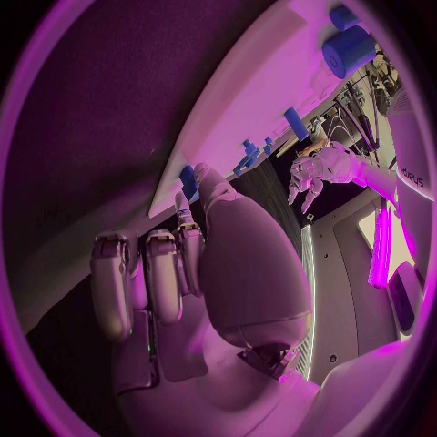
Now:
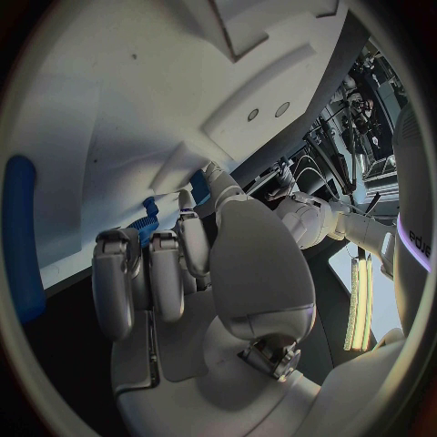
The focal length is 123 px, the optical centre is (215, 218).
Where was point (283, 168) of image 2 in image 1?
[315, 125]
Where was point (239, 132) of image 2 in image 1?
[304, 109]
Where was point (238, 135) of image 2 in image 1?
[303, 110]
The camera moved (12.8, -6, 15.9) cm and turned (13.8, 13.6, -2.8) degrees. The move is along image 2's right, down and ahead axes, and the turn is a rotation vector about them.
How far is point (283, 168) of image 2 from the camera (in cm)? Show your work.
In image 1: (315, 125)
Lens distortion: too large to triangulate
Estimated depth ~ 123.2 cm
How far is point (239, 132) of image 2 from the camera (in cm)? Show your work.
In image 1: (304, 109)
Lens distortion: too large to triangulate
Estimated depth ~ 11.4 cm
